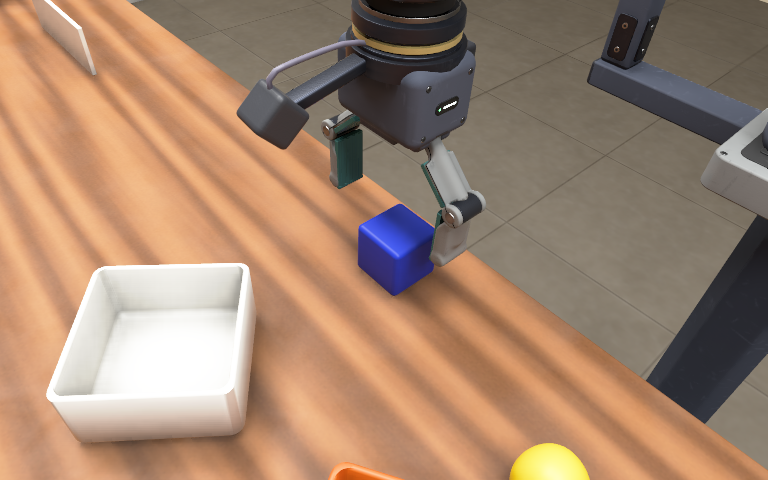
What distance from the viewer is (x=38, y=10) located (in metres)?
0.699

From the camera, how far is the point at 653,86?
54.9cm

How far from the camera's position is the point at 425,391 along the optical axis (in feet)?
1.223

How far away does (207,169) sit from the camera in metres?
0.531

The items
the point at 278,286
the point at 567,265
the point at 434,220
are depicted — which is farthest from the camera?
the point at 434,220

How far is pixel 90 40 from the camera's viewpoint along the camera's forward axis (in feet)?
2.318

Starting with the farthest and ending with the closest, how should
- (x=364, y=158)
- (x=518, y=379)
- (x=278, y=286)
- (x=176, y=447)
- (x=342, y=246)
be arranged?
(x=364, y=158) > (x=342, y=246) > (x=278, y=286) > (x=518, y=379) > (x=176, y=447)

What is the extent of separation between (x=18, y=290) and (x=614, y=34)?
56.7 cm

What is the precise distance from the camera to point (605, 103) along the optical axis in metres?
2.450

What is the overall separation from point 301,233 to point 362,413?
173mm

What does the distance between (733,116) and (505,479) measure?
1.299 ft

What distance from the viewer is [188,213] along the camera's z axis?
0.486 m

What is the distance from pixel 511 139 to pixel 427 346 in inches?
76.02

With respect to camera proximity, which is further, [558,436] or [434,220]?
[434,220]

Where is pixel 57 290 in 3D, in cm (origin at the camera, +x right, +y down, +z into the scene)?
(-24.1, 3.7, 41.9)

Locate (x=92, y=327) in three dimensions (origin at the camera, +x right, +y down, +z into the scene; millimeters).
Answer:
(-183, 55, 357)

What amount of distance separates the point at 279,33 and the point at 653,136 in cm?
178.0

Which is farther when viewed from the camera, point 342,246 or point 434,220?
point 434,220

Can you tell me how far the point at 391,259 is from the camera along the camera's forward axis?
0.404m

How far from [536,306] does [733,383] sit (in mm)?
445

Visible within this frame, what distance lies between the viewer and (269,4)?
9.965 ft

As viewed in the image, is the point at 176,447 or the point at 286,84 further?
the point at 286,84

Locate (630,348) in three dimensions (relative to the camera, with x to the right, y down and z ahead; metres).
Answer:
(0.659, 0.290, 1.517)
